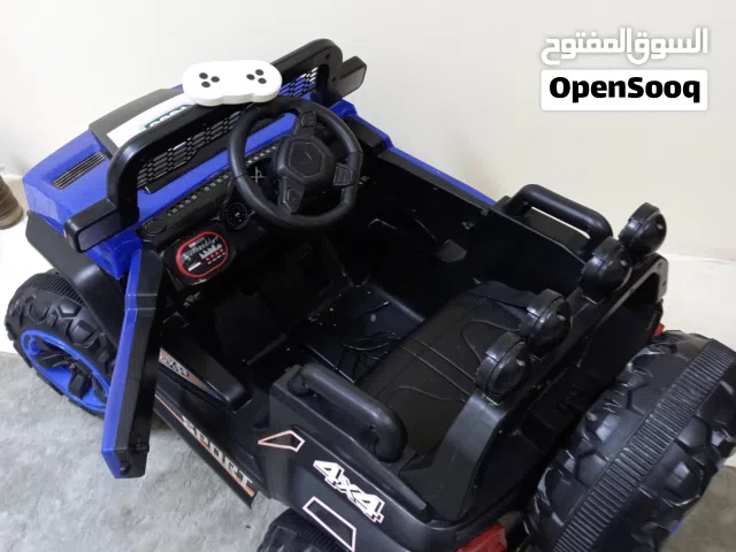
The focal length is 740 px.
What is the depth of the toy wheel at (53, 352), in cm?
142.3
